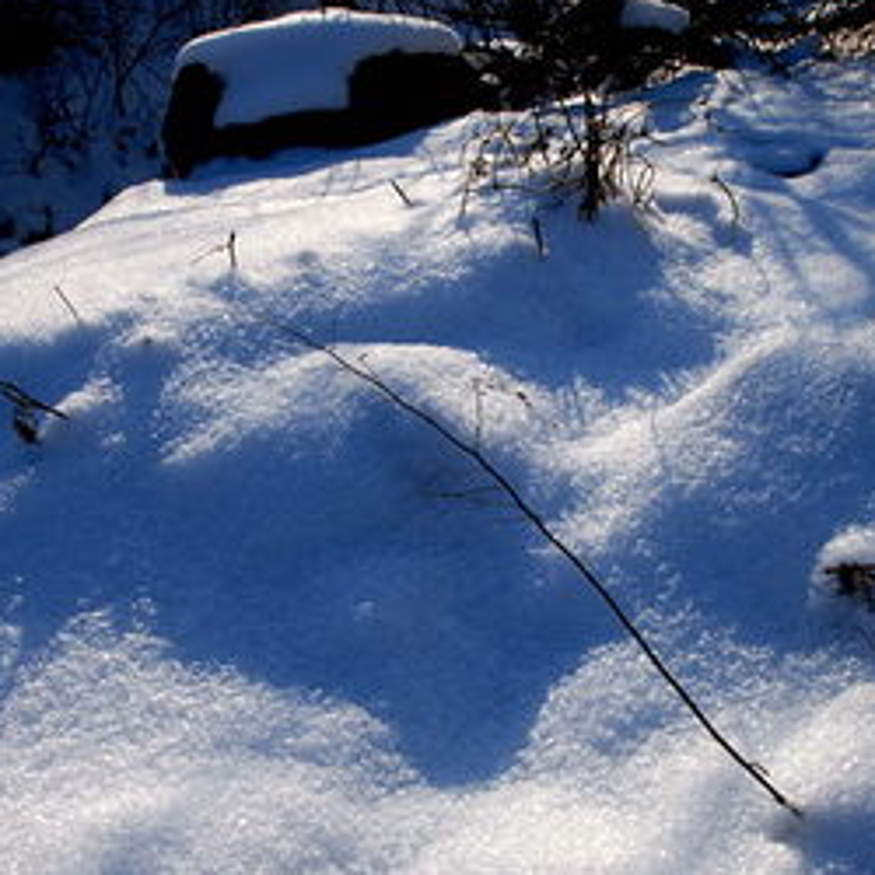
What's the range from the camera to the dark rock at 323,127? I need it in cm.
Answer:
about 247 cm
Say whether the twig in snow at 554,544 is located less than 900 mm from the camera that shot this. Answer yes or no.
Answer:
no
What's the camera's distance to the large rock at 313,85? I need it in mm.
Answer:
about 2475 mm
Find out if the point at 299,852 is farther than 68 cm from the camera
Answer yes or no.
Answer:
yes
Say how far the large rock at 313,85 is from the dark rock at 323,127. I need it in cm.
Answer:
about 9 cm
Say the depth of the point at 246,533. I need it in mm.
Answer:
about 1255 mm
